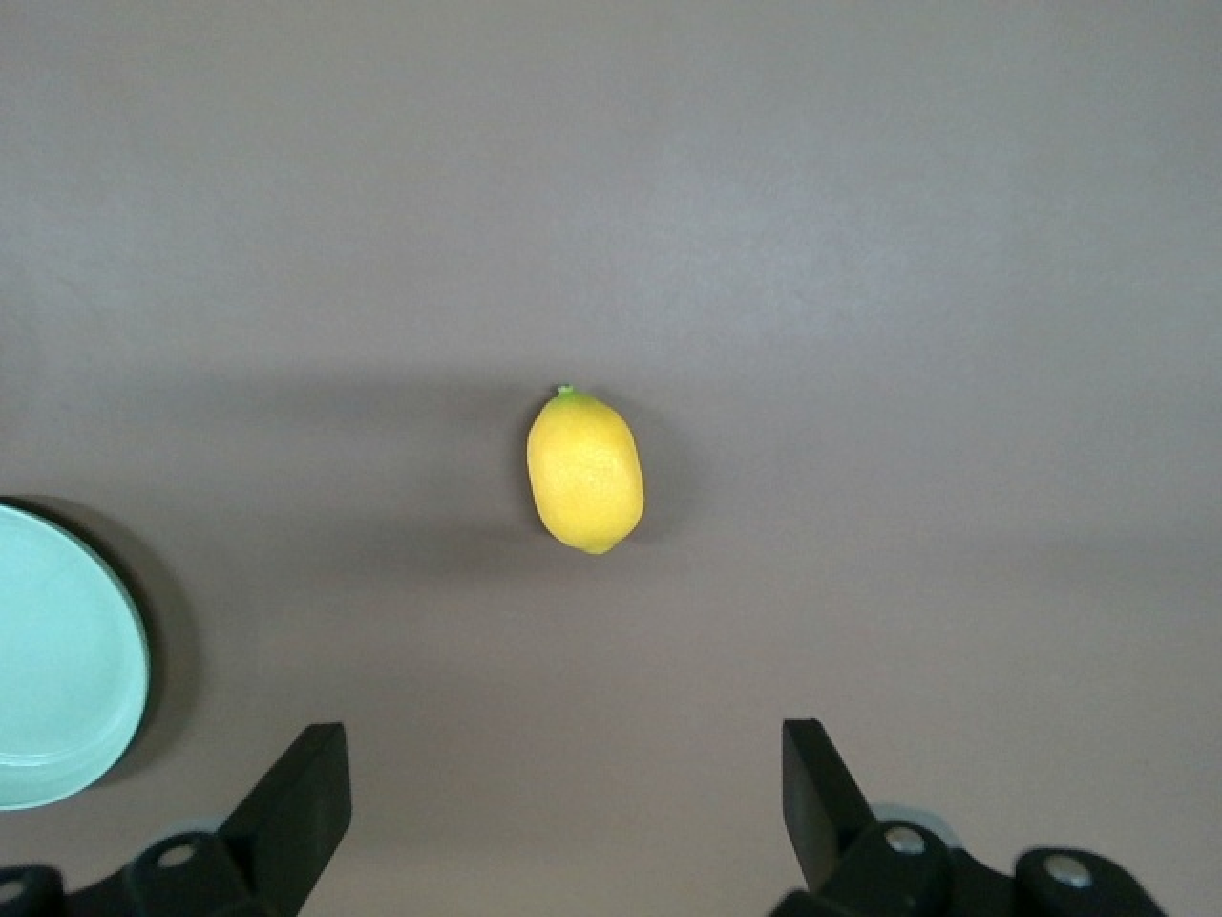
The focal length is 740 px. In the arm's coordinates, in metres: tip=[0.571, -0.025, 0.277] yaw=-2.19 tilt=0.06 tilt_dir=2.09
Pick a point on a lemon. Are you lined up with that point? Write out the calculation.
Lemon: pixel (585, 472)
Spot straight below the gripper: (601, 502)
Gap right in the image: about -0.008 m
Gap up in the image: about 0.016 m
Image right, in the arm's axes = (cos(yaw), sin(yaw)) = (cos(-2.19), sin(-2.19)) = (-0.580, -0.814)
Image up, in the arm's axes = (-sin(yaw), cos(yaw)) = (0.814, -0.580)
Move = gap right * image right + gap up * image up = -0.008 * (-0.580, -0.814) + 0.016 * (0.814, -0.580) = (0.018, -0.003) m
Target = tip + move = (0.571, -0.025) + (0.018, -0.003) = (0.589, -0.028) m
Distance to move = sqrt(0.018^2 + (-0.003)^2) = 0.018 m
Lined up (within 0.02 m)? 0.018 < 0.02, so yes
